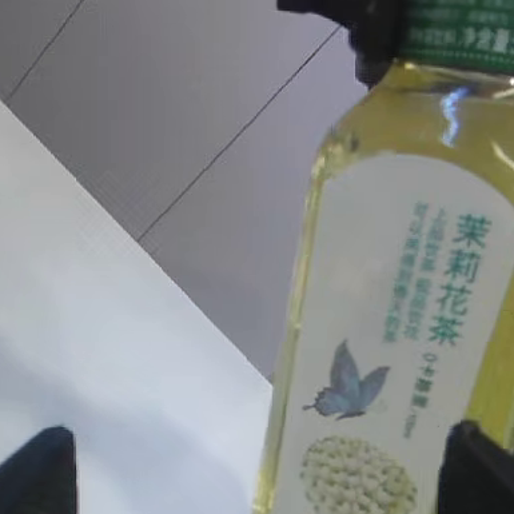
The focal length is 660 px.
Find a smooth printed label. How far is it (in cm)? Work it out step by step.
Pixel: (389, 401)
Edges: (295, 362), (461, 417)
Span in the image = sqrt((461 - 295)^2 + (417 - 362)^2) = 175 px
Physical span ≈ 3.7 cm
Depth = focal length * physical span / span in the image = 660 * 3.7 / 175 = 14.0 cm
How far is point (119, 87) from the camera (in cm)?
104.3
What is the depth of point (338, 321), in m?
0.14
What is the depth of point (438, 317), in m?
0.13
